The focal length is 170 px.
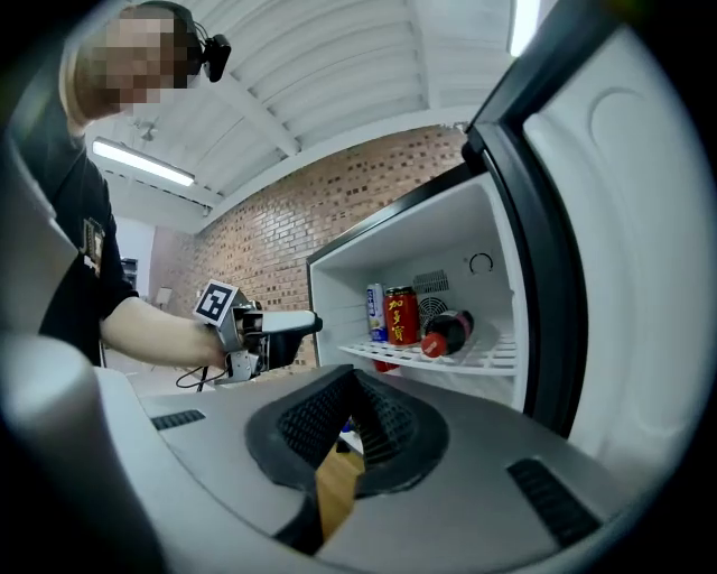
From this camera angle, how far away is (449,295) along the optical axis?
37.6 centimetres

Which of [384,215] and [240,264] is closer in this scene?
[384,215]

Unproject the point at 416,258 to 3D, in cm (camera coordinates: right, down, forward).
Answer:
(15.1, -6.6, 43.2)

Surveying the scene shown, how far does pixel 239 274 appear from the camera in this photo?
71.36 inches

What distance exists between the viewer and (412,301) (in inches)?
14.06

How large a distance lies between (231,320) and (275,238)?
66.10 inches

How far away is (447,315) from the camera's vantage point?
0.852ft

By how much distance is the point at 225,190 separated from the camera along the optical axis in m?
2.027

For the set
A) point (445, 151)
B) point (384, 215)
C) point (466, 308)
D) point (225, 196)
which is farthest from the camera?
point (225, 196)

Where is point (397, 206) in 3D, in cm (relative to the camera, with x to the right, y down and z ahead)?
(5.7, -11.3, 23.5)

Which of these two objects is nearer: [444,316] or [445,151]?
[444,316]

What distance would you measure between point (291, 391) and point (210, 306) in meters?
0.230

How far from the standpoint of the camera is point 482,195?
0.528 ft

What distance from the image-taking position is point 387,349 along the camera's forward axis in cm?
33.5

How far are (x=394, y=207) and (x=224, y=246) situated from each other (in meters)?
2.620

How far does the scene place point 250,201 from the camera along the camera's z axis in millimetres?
1841

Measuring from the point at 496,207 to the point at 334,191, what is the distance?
155.1 cm

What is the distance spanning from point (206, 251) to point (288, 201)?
182.9 cm

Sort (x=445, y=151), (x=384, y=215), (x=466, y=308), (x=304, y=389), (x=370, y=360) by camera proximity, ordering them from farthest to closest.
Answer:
(x=445, y=151) > (x=370, y=360) > (x=466, y=308) > (x=384, y=215) > (x=304, y=389)

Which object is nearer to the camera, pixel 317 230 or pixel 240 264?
pixel 317 230

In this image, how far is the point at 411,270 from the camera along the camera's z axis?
0.451 m

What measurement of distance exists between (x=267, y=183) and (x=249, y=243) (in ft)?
2.582

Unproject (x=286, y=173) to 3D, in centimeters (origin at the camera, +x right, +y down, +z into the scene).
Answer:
(-84.3, -127.5, 167.1)
